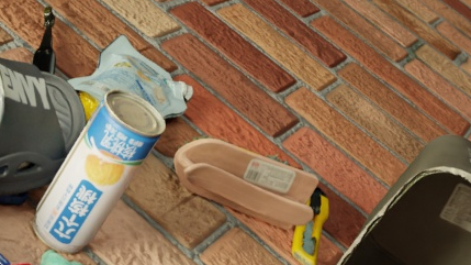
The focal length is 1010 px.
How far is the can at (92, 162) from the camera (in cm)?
80.0
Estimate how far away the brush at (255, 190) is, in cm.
98.3
